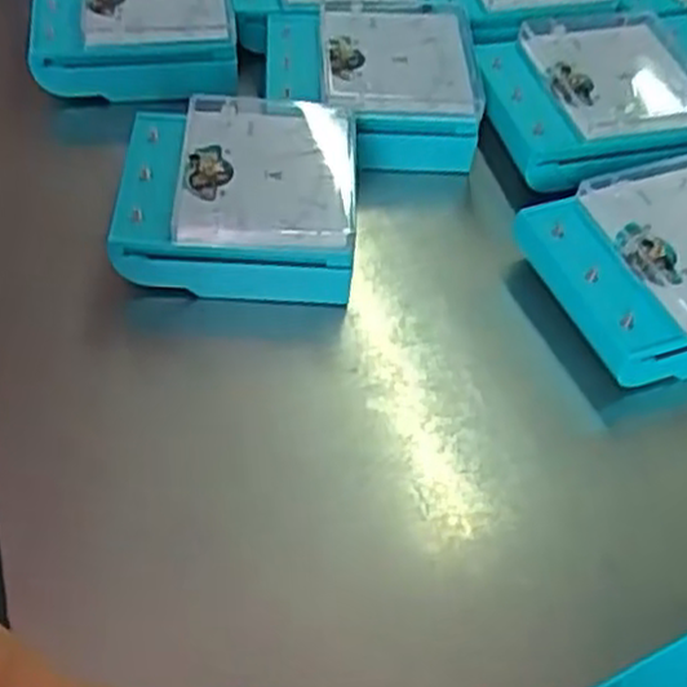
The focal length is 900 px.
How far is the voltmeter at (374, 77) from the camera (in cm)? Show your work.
Edge pixels: (264, 90), (482, 90)
Physical size ≈ 12.6 cm
Size in the image = 482 − 264 = 218 px
Depth = focal length × physical size / size in the image = 900 × 12.6 / 218 = 52.0 cm
